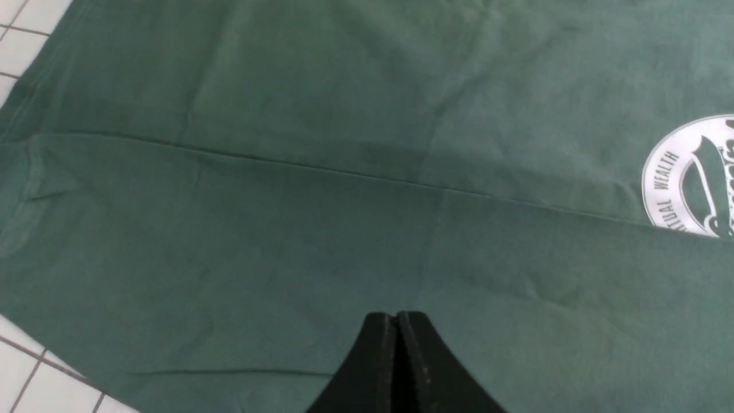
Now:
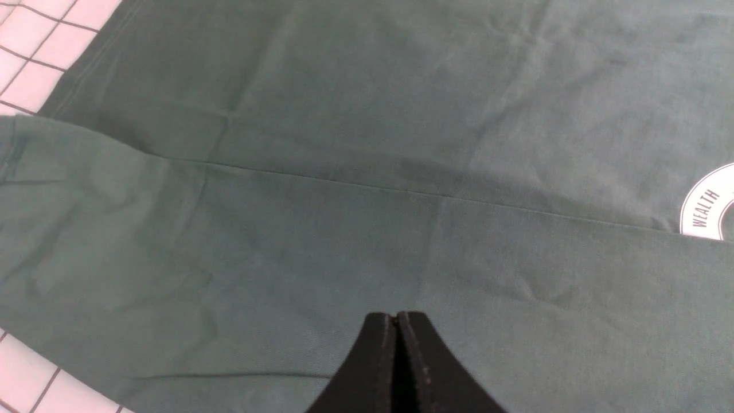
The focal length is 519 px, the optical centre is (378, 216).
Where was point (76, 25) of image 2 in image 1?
[26, 30]
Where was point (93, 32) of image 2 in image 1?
[44, 36]
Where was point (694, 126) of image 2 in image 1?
[649, 88]
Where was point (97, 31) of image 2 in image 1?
[48, 35]
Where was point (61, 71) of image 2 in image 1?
[14, 78]
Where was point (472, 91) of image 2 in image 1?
[431, 69]
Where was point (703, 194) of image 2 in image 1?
[662, 156]
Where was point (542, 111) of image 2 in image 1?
[500, 84]
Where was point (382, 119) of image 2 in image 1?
[343, 103]
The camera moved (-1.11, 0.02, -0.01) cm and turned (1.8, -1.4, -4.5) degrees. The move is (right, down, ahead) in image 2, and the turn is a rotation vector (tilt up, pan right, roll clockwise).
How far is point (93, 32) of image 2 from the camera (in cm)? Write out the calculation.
Same point in image 1: (44, 36)
Lens distortion: small
With the camera's turn undone = (44, 36) rotated by (-1.8, 1.4, 4.5) degrees = (79, 32)
Parallax in x = 79 − 93 = -14 px
Pixels from centre = 79 − 378 = -299 px
Depth = (focal length × move right − pixels from centre × move ahead) / parallax = (519 × (-1.11) − (-299) × (-0.01)) / (-14) = (-576.09 − 2.99) / (-14) = -579.08 / (-14) = 41.4 cm
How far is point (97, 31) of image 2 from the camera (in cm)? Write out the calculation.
Same point in image 1: (48, 35)
Lens distortion: small
With the camera's turn undone = (48, 35) rotated by (-1.8, 1.4, 4.5) degrees = (83, 31)
Parallax in x = 83 − 97 = -14 px
Pixels from centre = 83 − 378 = -295 px
Depth = (focal length × move right − pixels from centre × move ahead) / parallax = (519 × (-1.11) − (-295) × (-0.01)) / (-14) = (-576.09 − 2.95) / (-14) = -579.04 / (-14) = 41.4 cm
